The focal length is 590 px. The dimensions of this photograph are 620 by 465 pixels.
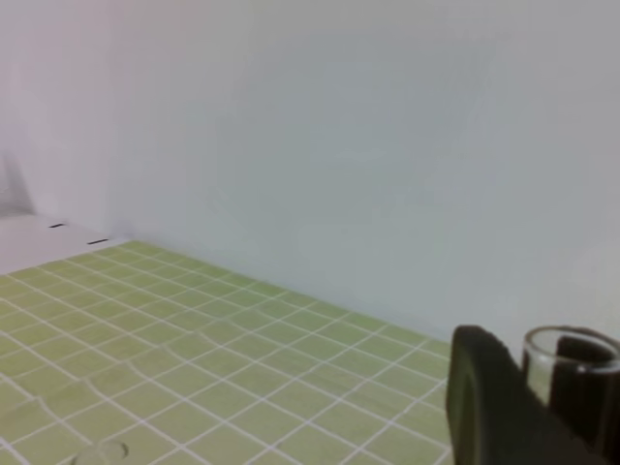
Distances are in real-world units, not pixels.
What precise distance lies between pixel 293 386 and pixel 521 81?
12.08 inches

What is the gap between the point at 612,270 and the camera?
46.3cm

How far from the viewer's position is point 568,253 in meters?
0.482

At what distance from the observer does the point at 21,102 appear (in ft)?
3.474

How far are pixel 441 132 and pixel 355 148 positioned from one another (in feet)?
0.319

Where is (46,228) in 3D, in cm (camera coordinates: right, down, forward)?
(-43.4, -3.7, 102.0)

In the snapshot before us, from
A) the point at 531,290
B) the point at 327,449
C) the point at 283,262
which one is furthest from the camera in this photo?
the point at 283,262

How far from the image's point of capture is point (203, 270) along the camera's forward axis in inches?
30.08

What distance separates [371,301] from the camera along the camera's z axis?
0.627m

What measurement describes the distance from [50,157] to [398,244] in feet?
2.322

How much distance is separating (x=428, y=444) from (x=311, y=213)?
0.309 m

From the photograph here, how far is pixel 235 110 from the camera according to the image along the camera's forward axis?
0.696 m

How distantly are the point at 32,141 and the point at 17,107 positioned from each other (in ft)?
0.235

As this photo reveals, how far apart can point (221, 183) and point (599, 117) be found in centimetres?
44.2

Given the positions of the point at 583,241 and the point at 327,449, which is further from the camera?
the point at 583,241

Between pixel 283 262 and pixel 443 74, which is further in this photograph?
pixel 283 262

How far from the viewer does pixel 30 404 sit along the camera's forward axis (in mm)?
461

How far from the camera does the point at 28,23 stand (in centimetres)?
97.6

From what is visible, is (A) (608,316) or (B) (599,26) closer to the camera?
(B) (599,26)

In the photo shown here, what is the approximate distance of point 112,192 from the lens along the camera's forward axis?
0.923 m

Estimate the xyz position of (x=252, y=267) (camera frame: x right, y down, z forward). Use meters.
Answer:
(-0.060, 0.023, 0.741)

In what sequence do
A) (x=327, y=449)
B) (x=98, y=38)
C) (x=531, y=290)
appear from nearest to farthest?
(x=327, y=449) < (x=531, y=290) < (x=98, y=38)

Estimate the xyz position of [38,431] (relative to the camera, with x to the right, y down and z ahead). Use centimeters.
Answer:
(-18.8, 13.1, 42.6)
